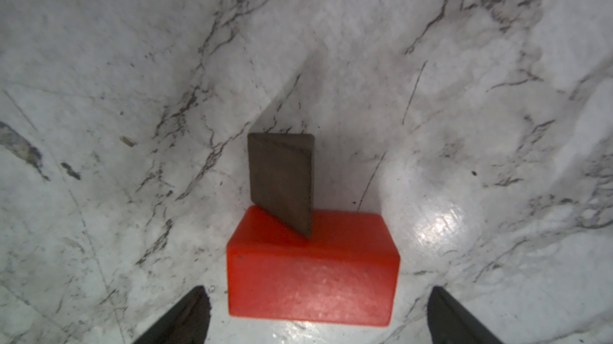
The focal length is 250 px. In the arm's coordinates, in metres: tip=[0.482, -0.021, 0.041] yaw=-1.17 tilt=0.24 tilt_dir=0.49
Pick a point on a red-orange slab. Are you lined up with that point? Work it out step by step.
Red-orange slab: at (313, 277)
Spot straight below the gripper: (317, 302)
Gap right in the picture ~ -0.002 m
Gap up in the picture ~ 0.012 m
Picture right, in the arm's axes = (cos(yaw), sin(yaw)) = (cos(-1.17), sin(-1.17)) = (0.390, -0.921)
Picture up, in the arm's axes = (-sin(yaw), cos(yaw)) = (0.921, 0.390)
Move = gap right * picture right + gap up * picture up = -0.002 * (0.390, -0.921) + 0.012 * (0.921, 0.390) = (0.010, 0.007) m
New position = tip + move = (0.482, -0.021) + (0.010, 0.007) = (0.492, -0.014) m
Distance to move = sqrt(0.010**2 + 0.007**2) = 0.012 m
Lined up (within 0.02 m)? 0.012 < 0.02, so yes
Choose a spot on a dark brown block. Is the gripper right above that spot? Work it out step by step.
Dark brown block: at (282, 180)
Spot straight below the gripper: (317, 302)
Gap right in the picture ~ -0.013 m
Gap up in the picture ~ 0.043 m
Picture right, in the arm's axes = (cos(yaw), sin(yaw)) = (cos(-1.17), sin(-1.17)) = (0.390, -0.921)
Picture up, in the arm's axes = (-sin(yaw), cos(yaw)) = (0.921, 0.390)
Move = gap right * picture right + gap up * picture up = -0.013 * (0.390, -0.921) + 0.043 * (0.921, 0.390) = (0.035, 0.029) m
New position = tip + move = (0.482, -0.021) + (0.035, 0.029) = (0.517, 0.008) m
Distance to move = sqrt(0.035**2 + 0.029**2) = 0.045 m
Lined up (within 0.02 m)? 0.045 >= 0.02, so no
